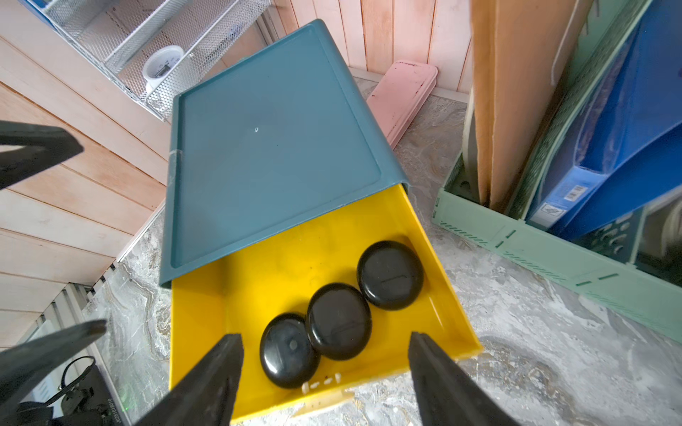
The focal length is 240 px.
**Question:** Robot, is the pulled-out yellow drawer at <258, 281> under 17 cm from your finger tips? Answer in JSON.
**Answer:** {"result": true}

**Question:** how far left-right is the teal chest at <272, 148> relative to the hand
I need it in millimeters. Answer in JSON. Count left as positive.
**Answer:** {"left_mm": 46}

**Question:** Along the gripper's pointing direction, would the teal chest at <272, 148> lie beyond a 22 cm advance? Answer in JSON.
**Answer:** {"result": false}

